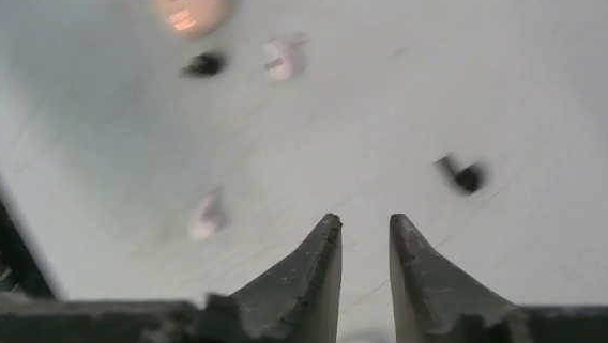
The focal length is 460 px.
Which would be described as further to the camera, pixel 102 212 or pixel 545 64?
pixel 102 212

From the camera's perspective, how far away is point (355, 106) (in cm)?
31.0

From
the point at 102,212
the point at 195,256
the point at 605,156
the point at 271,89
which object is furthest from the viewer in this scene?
the point at 102,212

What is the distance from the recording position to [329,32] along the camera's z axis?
315 mm

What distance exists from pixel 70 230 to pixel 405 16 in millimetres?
299

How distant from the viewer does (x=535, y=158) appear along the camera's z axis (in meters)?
0.276

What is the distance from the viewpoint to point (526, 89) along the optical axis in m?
0.277

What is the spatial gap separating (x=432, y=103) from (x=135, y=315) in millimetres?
282

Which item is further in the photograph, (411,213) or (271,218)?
(271,218)

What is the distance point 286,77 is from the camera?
1.061ft

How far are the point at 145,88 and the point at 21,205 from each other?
0.465 ft

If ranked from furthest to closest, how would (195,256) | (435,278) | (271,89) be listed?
(195,256) > (271,89) > (435,278)

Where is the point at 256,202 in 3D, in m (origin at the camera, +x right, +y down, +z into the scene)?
(-0.032, 0.022, 0.334)

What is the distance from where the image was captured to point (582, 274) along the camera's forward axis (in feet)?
0.882

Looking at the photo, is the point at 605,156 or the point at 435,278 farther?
the point at 605,156

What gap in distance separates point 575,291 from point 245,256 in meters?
0.222

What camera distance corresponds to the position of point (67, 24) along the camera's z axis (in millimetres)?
377

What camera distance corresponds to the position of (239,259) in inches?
13.35

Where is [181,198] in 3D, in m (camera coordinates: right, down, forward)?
(-0.088, 0.019, 0.352)

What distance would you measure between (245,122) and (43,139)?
17.0 cm

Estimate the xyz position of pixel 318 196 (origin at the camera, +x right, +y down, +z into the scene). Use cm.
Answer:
(1.1, 1.7, 32.0)

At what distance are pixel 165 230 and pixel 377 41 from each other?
0.206 m

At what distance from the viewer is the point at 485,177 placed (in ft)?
0.937
